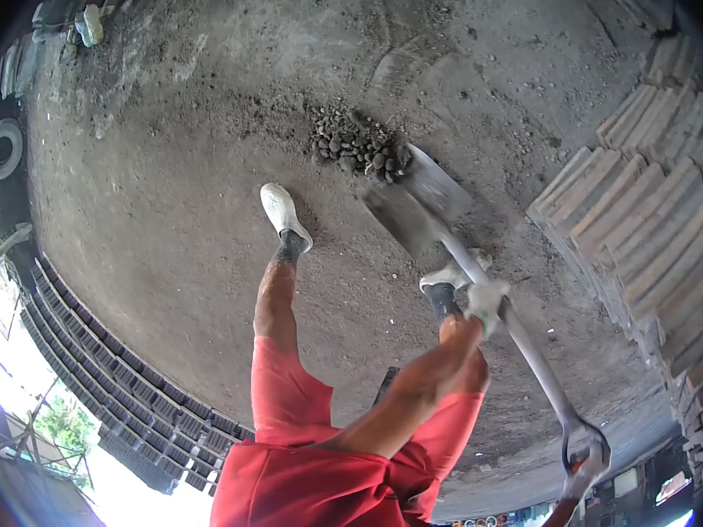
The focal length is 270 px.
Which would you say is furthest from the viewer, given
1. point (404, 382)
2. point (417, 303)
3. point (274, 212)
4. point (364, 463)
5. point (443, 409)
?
point (417, 303)

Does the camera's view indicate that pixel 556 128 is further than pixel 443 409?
Yes

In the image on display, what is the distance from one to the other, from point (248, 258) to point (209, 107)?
23.96 inches

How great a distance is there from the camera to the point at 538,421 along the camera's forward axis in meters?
1.297

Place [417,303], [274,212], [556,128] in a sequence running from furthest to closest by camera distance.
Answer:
[417,303]
[274,212]
[556,128]

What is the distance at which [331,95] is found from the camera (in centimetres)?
66.1

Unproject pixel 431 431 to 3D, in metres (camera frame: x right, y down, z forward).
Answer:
(0.149, 0.317, 0.422)

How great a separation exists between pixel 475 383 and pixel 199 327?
1.456m

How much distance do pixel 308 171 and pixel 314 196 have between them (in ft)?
0.265

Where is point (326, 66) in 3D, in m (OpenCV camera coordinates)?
(-0.074, -0.553, 0.608)

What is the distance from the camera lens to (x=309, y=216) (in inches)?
34.15

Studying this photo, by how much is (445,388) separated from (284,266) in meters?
0.457

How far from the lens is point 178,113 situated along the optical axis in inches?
29.99

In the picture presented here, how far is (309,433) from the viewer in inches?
16.45

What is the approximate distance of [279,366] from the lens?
18.05 inches

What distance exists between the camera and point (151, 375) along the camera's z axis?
189.5 cm

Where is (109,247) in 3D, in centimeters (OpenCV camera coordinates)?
(-154.5, -11.3, 119.7)

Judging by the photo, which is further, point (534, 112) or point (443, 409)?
point (534, 112)

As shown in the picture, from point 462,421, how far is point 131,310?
217.4 cm

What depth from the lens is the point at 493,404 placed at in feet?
3.996

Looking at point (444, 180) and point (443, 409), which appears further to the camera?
point (444, 180)

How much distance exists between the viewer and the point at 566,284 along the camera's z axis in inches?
29.56

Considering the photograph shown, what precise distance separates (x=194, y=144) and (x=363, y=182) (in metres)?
0.650
